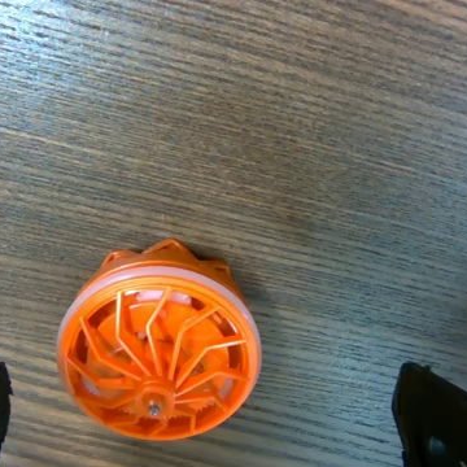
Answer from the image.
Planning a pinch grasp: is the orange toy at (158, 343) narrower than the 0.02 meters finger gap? Nope.
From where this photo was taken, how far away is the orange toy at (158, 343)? 0.101 meters.
